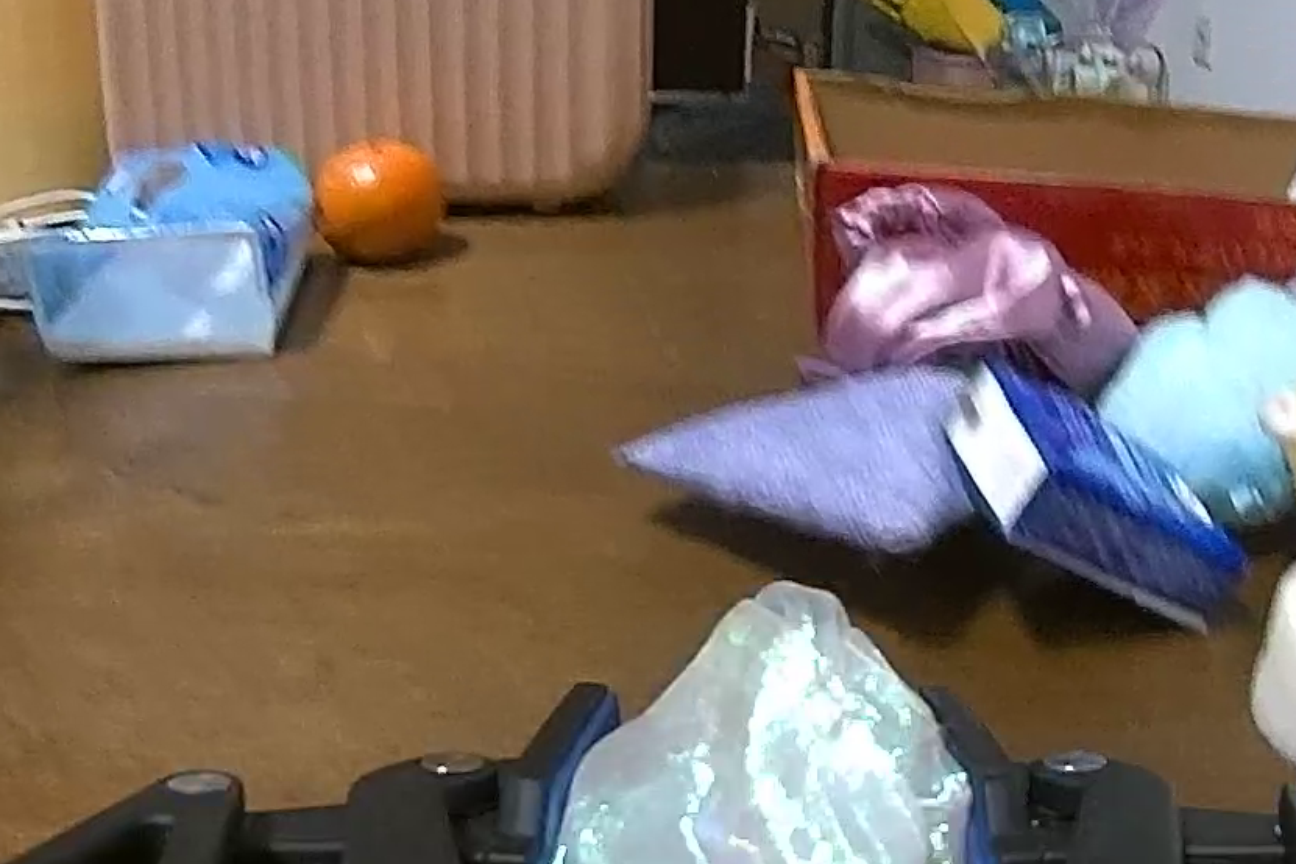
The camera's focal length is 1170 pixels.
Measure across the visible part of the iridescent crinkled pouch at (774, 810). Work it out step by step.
Physical size ≈ 3.9 cm
Edge pixels: (566, 803), (965, 817)
Size in pixels = √((965 - 566)² + (817 - 803)²) = 399 px
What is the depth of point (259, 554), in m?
0.310
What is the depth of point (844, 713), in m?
0.116
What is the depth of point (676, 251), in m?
0.561
